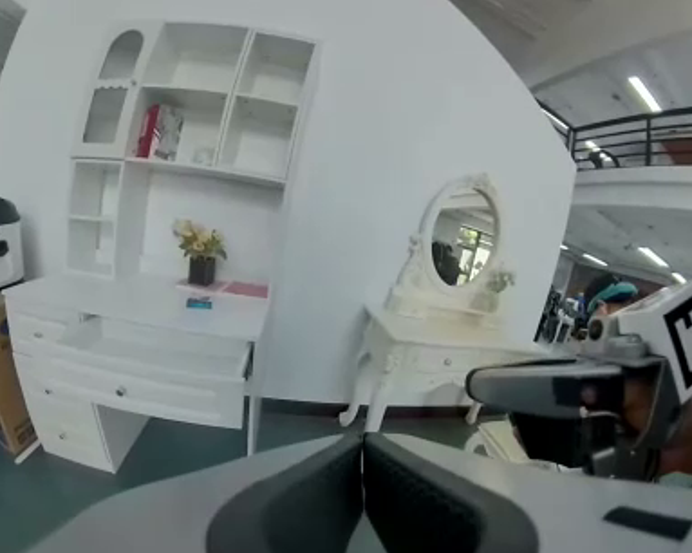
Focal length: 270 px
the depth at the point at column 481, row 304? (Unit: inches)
Around 61.7 in.
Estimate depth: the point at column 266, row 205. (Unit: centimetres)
Around 131.4 cm.
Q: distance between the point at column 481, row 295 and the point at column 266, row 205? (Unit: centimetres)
Around 134.3 cm.
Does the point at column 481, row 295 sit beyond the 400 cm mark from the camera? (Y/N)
N.
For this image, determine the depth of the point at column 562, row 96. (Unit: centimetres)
Around 353.8 cm.
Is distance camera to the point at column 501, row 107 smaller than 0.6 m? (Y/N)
N.
